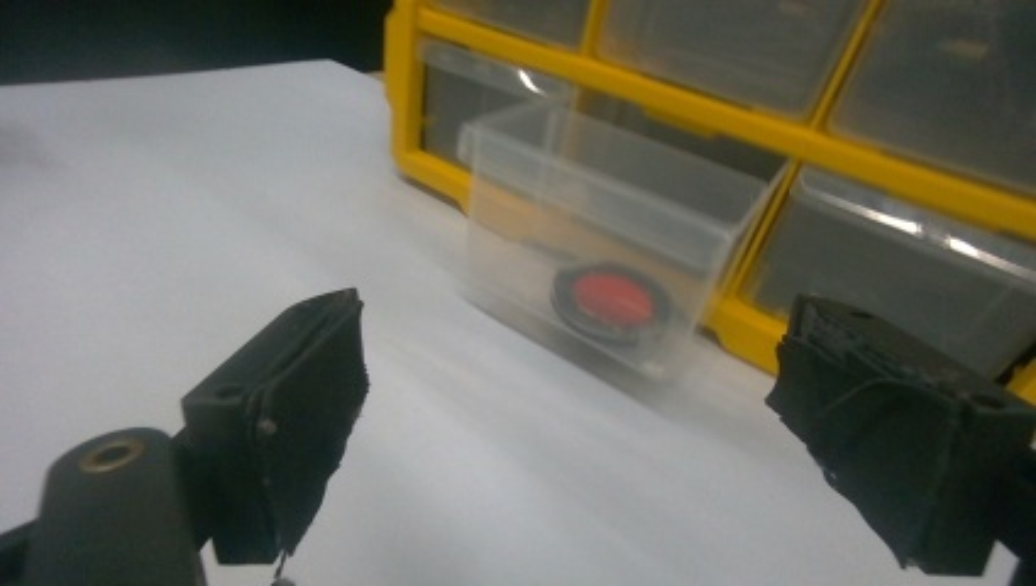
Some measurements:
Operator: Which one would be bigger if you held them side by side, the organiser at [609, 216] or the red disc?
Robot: organiser
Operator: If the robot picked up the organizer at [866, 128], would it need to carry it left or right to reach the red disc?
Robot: left
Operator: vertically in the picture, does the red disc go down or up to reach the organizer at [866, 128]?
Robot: up
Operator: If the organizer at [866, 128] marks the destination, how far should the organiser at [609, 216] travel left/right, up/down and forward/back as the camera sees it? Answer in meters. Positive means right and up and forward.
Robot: (+0.12, +0.04, +0.03)
